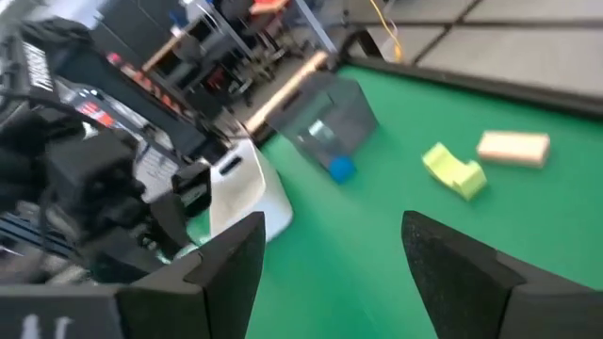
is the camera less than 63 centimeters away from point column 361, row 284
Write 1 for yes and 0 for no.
1
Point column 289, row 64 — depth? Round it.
The camera sees point column 289, row 64 at a depth of 3.45 meters.
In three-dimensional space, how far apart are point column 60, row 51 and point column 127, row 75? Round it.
Going straight from point column 60, row 51 to point column 127, row 75 covers 0.11 meters.
